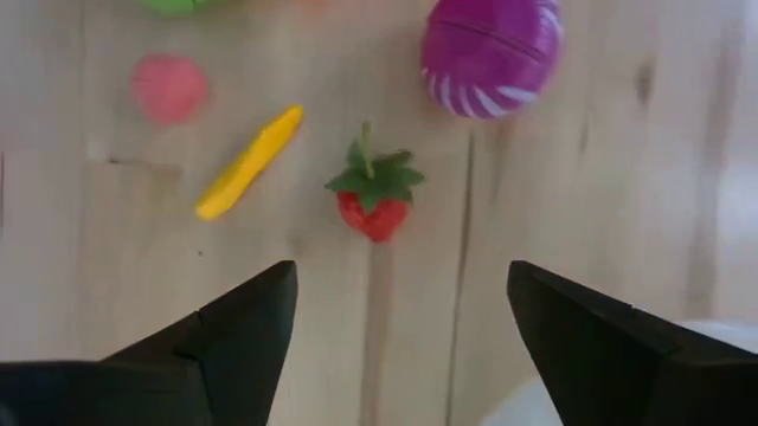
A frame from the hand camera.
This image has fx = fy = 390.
Operator: Would sliding the magenta ball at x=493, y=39 a little leftward in the image bring it nearer to the strawberry at x=372, y=185?
1: yes
2: no
Robot: 1
Operator: Dragging the magenta ball to the right in the image: toward the centre or away from the centre?
1: toward the centre
2: away from the centre
Robot: 2
